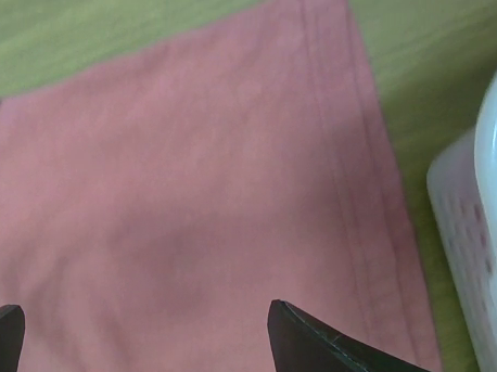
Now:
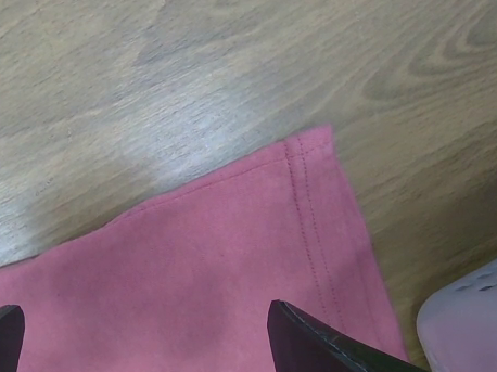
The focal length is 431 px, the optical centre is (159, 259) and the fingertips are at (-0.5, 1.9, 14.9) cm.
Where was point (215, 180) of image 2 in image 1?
[233, 19]
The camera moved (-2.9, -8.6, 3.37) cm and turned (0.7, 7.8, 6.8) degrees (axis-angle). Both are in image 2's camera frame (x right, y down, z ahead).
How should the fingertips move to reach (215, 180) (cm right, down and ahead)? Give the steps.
Match in image 1: (233, 19)
Lens distortion: small
With the camera's turn undone = (233, 19) rotated by (-0.7, -7.8, -6.8) degrees = (145, 25)
Disparity in y = 25 - 180 = -155 px
Pixels from centre = 25 - 259 = -234 px
Depth = (focal length · move down - pixels from centre · move ahead) / disparity = (431 · (-8.6) - (-234) · 3.37) / (-155) = (-3706.6 - (-788.58)) / (-155) = -2918.02 / (-155) = 18.8 cm
Right of the camera = (x - centre x) · depth / focal length = (215 - 159) · 18.8 / 431 = 2.4 cm
Down from the camera = (y - centre y) · depth / focal length = (180 - 259) · 18.8 / 431 = -3.4 cm
From the fingertips = (right, down, depth) - fingertips = (2.4, -3.4, 18.8) - (-0.5, 1.9, 14.9) = (2.9, -5.3, 3.9) cm
Would the fingertips close on that exact spot? no
